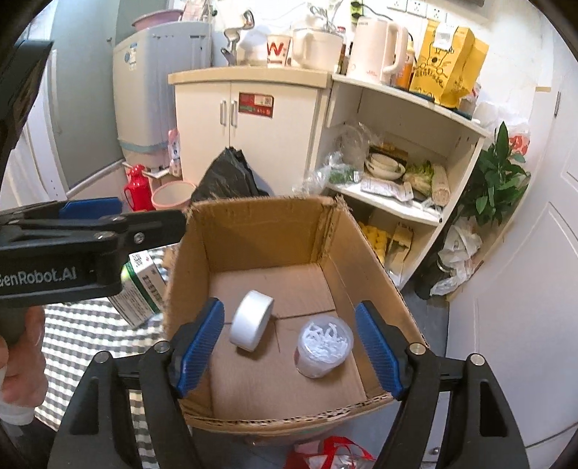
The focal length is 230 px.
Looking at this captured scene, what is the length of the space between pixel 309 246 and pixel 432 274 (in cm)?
81.3

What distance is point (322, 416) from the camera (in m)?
0.121

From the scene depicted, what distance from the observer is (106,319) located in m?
0.241

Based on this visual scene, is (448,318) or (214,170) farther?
(448,318)

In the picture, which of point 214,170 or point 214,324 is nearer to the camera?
point 214,324

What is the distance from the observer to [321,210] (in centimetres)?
34.4

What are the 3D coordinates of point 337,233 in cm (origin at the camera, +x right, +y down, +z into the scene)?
(7.5, -0.2, 34.9)

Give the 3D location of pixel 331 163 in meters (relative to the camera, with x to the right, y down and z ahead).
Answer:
(0.140, -0.233, 0.712)

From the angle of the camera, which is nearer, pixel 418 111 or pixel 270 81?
pixel 270 81

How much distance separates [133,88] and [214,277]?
3.504 ft

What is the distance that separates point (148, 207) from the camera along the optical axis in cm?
104.2

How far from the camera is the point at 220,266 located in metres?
0.382

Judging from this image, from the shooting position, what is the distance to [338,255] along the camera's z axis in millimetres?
351

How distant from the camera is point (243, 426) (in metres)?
0.112

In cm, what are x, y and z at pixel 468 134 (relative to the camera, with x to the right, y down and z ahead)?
(61.3, -35.0, 54.4)

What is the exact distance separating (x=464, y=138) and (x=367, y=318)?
0.867 m

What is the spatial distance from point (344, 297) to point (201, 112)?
87.7cm

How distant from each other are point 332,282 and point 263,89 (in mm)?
631

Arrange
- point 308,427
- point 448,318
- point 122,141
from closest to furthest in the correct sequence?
point 308,427, point 448,318, point 122,141

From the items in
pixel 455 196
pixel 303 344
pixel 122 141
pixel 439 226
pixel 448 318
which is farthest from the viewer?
pixel 122 141

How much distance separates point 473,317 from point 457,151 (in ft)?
2.153

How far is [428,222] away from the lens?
66.6 centimetres

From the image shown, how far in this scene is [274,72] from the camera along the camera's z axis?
56.2 centimetres
